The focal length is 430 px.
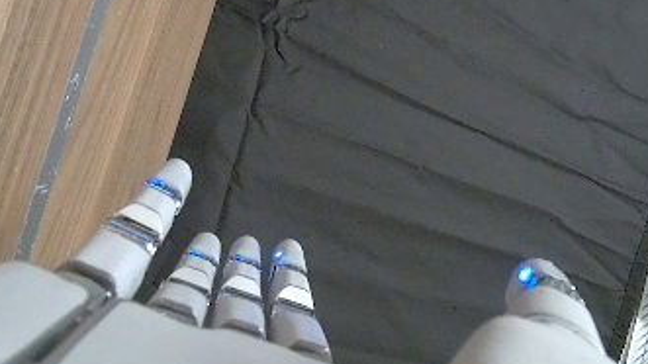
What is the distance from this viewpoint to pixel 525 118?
0.751 m

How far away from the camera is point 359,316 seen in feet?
2.156

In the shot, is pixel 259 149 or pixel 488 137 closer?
pixel 259 149

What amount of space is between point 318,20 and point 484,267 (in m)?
0.450

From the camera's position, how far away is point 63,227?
0.954 ft

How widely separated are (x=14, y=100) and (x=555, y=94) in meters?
0.787

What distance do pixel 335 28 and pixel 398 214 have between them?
0.277 metres

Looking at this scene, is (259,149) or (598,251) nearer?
(259,149)

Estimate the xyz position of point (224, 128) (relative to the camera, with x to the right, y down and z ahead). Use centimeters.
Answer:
(-13.9, -6.7, 60.9)

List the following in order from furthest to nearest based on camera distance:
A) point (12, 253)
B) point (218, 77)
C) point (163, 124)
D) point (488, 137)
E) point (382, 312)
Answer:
point (488, 137), point (382, 312), point (218, 77), point (163, 124), point (12, 253)

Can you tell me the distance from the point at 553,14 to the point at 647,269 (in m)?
0.459

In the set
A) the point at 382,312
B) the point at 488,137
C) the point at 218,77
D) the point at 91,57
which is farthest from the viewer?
the point at 488,137

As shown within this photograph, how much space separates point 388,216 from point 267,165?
0.203m

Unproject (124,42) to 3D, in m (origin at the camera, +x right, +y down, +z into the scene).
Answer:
(-0.139, -0.088, 0.310)

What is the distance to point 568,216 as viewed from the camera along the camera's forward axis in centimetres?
76.0

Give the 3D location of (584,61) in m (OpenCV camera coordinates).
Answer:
(0.455, -0.191, 0.781)

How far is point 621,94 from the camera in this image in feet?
2.600

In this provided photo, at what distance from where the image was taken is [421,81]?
70.6cm

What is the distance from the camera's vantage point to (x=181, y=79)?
1.570 feet

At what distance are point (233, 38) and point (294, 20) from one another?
3.64 inches

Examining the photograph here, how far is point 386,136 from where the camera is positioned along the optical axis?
2.240 feet

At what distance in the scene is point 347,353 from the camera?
65.0cm

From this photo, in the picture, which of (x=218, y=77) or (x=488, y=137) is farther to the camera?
(x=488, y=137)
